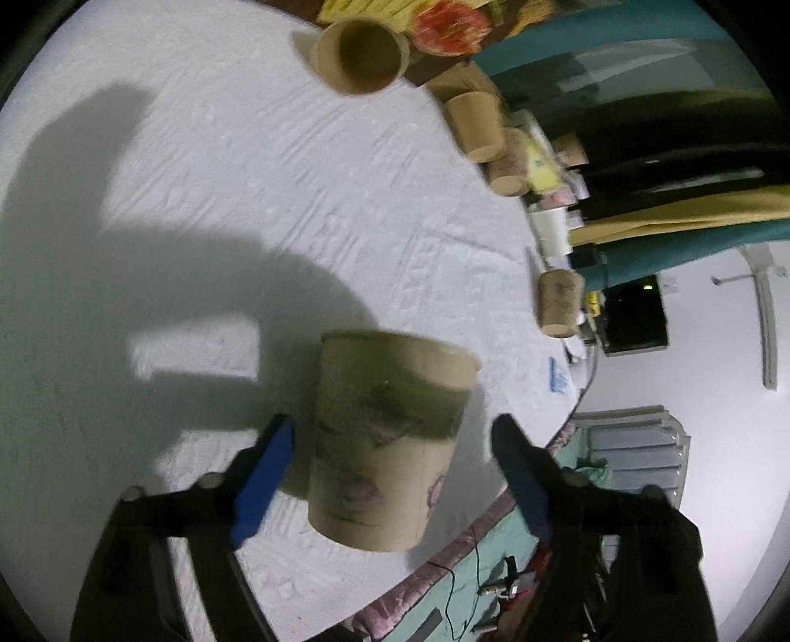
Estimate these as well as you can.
Input: I'm about to grab the cup seen at x=390, y=439. How wide is it? In inches, please. Round it. Digits only.
Output: 2
